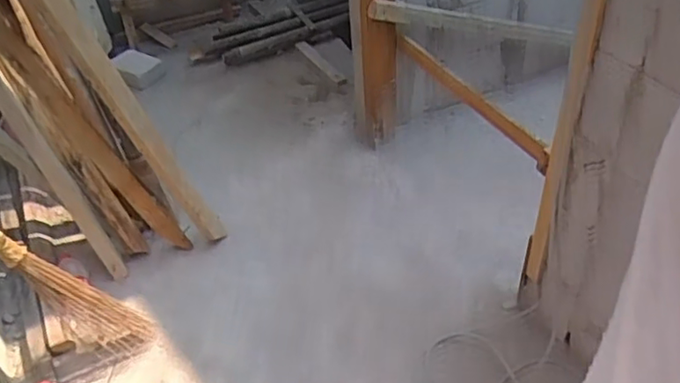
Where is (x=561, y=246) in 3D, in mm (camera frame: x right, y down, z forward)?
(496, 121, 1354)

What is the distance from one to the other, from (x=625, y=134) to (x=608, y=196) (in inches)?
6.69

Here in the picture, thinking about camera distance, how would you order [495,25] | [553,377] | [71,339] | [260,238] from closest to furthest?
1. [553,377]
2. [71,339]
3. [260,238]
4. [495,25]

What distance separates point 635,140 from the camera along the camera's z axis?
111.7 centimetres

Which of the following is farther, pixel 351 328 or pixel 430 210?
pixel 430 210

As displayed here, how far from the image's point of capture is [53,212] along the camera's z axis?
2.080m

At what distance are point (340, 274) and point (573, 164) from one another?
31.45 inches

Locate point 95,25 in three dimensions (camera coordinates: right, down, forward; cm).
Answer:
(-108.2, -73.6, 269.6)

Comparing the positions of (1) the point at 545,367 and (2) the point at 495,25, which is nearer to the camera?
(1) the point at 545,367

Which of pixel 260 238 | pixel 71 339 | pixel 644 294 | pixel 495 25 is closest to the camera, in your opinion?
pixel 644 294

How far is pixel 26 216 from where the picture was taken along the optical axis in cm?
206.2

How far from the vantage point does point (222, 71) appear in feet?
9.067

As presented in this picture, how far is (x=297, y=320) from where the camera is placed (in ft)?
5.520

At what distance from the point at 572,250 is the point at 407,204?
716 mm

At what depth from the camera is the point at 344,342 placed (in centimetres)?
163.5

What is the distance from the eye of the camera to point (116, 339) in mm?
1613

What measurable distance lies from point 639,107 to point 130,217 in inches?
57.12

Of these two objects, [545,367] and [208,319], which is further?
[208,319]

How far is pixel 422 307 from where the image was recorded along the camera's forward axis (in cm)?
171.3

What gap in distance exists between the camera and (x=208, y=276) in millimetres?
1830

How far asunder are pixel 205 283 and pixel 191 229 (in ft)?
0.632

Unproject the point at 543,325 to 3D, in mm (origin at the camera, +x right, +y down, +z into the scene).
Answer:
(496, 323, 1494)

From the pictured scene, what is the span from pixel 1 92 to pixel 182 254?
0.676 metres
